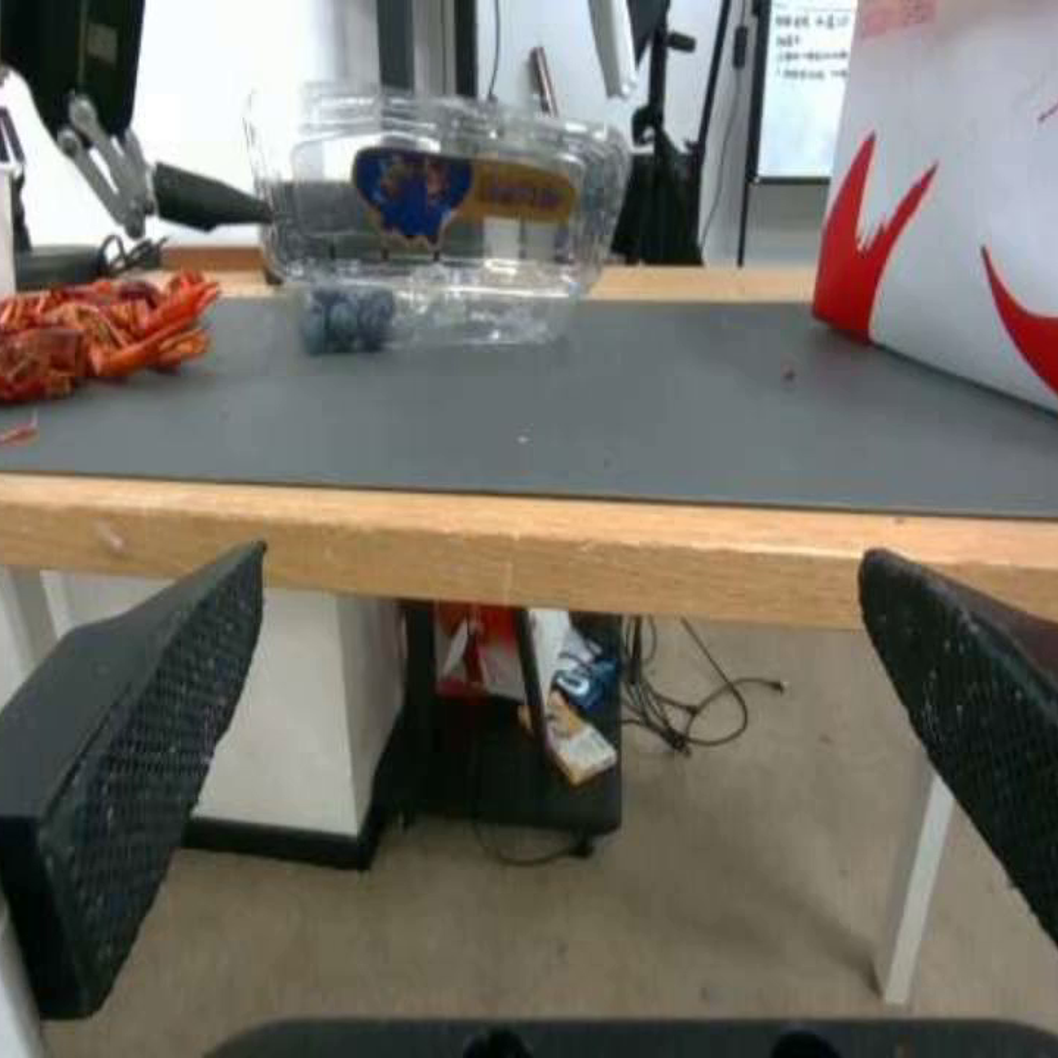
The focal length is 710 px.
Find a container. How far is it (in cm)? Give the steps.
Pixel: (437, 222)
Opposite edges: (275, 220), (620, 204)
Size in pixels = √((620 - 275)² + (220 - 204)²) = 345 px
Real size ≈ 20.8 cm
Depth = focal length · real size / size in pixels = 710 · 20.8 / 345 = 42.8 cm
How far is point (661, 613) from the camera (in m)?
0.247
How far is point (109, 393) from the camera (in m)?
0.395
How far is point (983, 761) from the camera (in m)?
0.091
